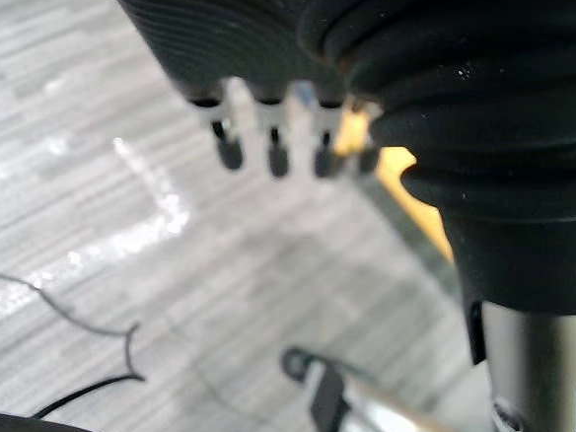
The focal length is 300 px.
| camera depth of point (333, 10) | 2 inches |
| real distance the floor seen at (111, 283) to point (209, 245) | 7 inches |
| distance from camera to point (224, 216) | 24 inches |
